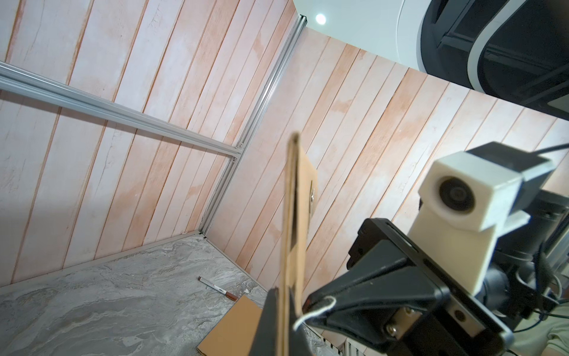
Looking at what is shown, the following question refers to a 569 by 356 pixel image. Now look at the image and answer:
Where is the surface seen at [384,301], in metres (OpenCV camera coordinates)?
(0.063, 0.067, 0.119)

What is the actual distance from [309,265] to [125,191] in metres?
0.658

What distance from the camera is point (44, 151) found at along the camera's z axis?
36.5 centimetres

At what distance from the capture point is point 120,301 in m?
0.457

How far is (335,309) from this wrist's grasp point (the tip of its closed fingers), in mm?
44

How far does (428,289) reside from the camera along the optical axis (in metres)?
0.119

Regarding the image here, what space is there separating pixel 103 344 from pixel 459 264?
0.567m

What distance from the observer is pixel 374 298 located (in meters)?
0.119

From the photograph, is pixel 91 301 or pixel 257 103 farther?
pixel 257 103

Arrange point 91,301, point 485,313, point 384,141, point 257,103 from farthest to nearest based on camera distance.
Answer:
point 257,103 > point 384,141 > point 91,301 > point 485,313

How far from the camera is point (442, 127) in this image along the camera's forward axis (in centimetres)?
67.5

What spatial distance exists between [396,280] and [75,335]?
0.554m

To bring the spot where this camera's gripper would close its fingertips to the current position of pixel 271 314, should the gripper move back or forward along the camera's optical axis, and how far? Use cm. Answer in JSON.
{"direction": "back", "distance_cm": 2.0}

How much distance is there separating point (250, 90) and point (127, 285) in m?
0.691

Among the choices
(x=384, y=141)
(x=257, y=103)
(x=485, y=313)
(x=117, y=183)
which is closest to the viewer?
(x=485, y=313)

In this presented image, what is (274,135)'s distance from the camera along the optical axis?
0.844 metres

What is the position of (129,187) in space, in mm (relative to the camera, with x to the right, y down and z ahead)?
(-406, 13, 540)

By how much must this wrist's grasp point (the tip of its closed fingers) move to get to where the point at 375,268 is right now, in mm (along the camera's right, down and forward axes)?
(65, 4, 38)

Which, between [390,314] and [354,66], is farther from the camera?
[354,66]

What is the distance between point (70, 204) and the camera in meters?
0.437

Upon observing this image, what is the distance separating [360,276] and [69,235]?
63.8 cm

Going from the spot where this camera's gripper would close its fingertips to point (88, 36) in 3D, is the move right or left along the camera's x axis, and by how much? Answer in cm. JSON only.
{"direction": "left", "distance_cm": 33.7}

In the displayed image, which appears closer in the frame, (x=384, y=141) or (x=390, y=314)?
(x=390, y=314)

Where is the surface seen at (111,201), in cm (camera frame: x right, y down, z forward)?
(-43.2, 4.6, 51.2)

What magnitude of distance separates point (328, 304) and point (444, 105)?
2.731 feet

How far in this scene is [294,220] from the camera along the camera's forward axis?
8.2 cm

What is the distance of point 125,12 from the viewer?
37.9cm
